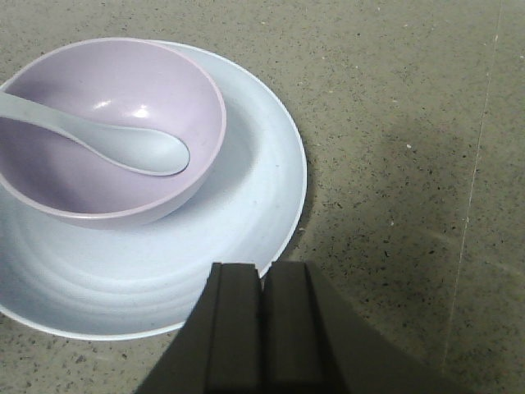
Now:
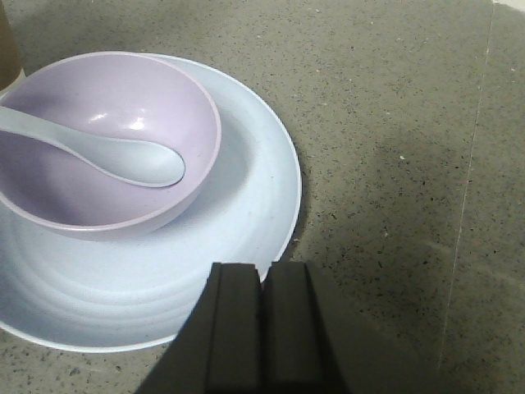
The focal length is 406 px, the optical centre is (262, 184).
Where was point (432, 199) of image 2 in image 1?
[439, 188]
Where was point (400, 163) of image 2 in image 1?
[407, 152]
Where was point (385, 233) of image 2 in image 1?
[392, 222]
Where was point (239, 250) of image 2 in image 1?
[245, 239]
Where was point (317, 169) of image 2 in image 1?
[322, 158]
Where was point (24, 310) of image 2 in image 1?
[29, 298]
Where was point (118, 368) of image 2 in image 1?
[124, 356]
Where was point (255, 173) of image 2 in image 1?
[260, 162]
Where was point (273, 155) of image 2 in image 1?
[278, 143]
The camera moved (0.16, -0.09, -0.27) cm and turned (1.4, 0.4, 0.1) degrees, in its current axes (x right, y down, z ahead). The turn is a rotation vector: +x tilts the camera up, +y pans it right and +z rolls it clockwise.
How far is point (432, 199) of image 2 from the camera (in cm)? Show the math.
Match in image 1: (439, 188)
Lens distortion: small
Corrected for the turn = (439, 188) rotated by (-1.4, -0.4, -0.1) degrees = (436, 198)
Disparity in x = 436 − 432 = 4 px, too small to triangulate
Estimated depth ≈ 31.8 cm
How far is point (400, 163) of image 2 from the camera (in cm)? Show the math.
Match in image 1: (407, 152)
Lens distortion: small
Corrected for the turn = (407, 152) rotated by (-1.4, -0.4, -0.1) degrees = (404, 162)
Disparity in x = 404 − 400 = 4 px, too small to triangulate
Estimated depth ≈ 33.4 cm
